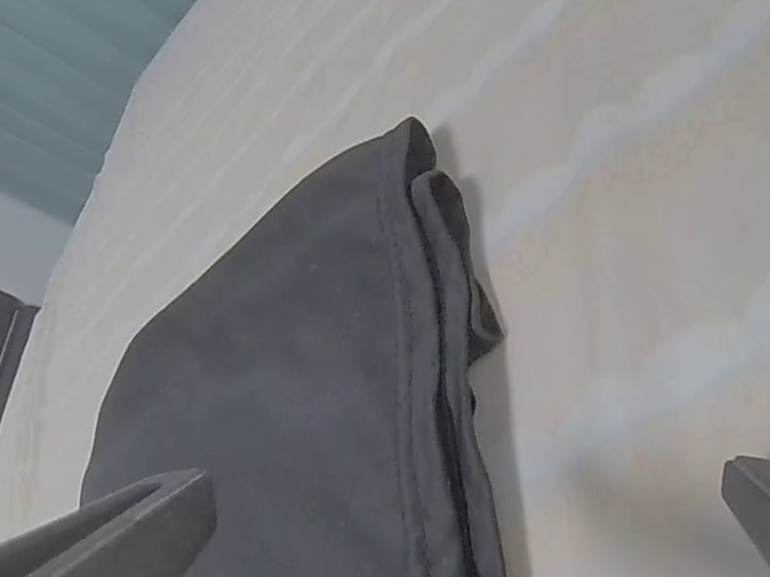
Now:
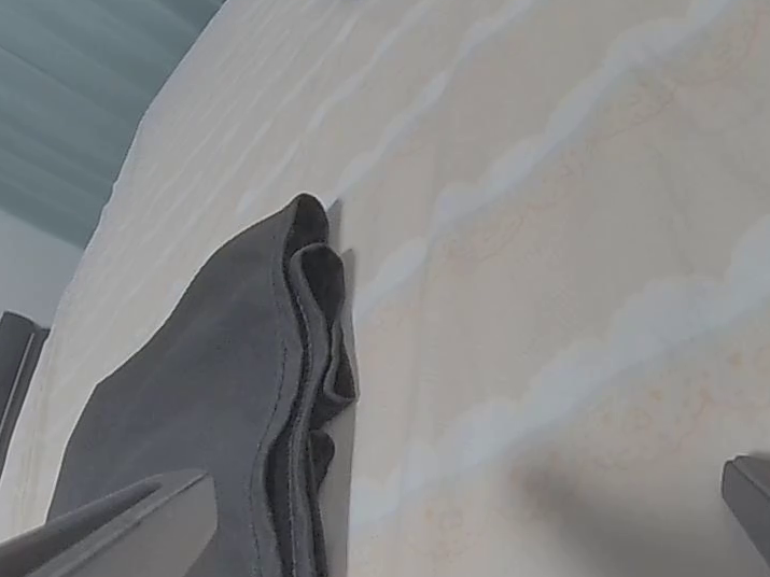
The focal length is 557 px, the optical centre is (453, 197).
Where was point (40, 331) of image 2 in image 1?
[26, 308]
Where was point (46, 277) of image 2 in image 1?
[34, 253]
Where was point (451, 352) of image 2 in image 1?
[631, 279]
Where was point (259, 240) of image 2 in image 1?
[357, 167]
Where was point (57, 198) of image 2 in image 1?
[45, 173]
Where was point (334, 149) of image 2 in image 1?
[412, 85]
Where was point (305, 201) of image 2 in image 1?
[413, 125]
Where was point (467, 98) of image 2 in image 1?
[594, 21]
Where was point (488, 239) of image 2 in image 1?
[657, 158]
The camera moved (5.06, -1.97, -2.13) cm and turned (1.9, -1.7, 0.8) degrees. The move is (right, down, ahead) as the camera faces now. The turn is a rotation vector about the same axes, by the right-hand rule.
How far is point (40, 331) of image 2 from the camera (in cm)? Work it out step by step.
Same point in image 1: (26, 308)
Lens distortion: too large to triangulate
Depth by eye ≈ 212.7 cm
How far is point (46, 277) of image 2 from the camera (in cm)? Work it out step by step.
Same point in image 1: (34, 253)
Lens distortion: too large to triangulate
Depth by eye ≈ 222.3 cm
